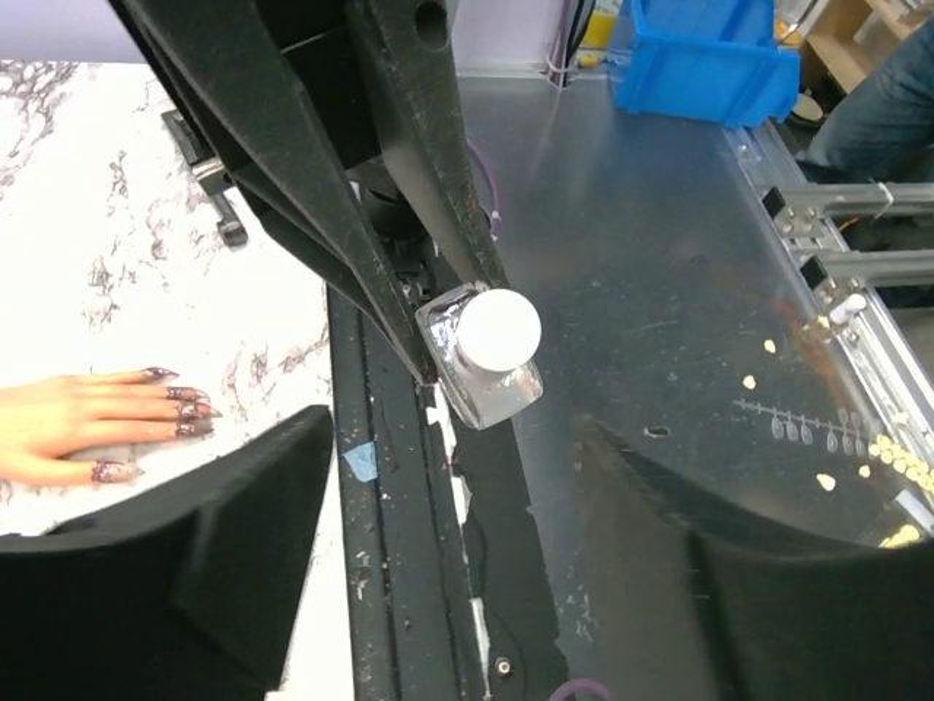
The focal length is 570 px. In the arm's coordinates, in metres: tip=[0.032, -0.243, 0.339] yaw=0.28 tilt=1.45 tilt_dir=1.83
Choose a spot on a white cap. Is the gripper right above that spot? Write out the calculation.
White cap: at (501, 324)
Where the gripper would land: (446, 429)
Offset right in the picture ≈ 0.007 m
Offset up in the picture ≈ -0.002 m
Picture right, in the arm's axes = (cos(yaw), sin(yaw)) = (cos(0.28), sin(0.28)) = (0.961, 0.276)
Picture up, in the arm's axes = (-sin(yaw), cos(yaw)) = (-0.276, 0.961)
Move = offset right · picture right + offset up · picture up = 0.007 · (0.961, 0.276) + (-0.002) · (-0.276, 0.961) = (0.007, 0.000) m
New position = tip + move = (0.032, -0.243) + (0.007, 0.000) = (0.039, -0.243) m
Length of the move = √(0.007² + 0.000²) = 0.007 m
Lined up (within 0.02 m)? 0.007 < 0.02, so yes
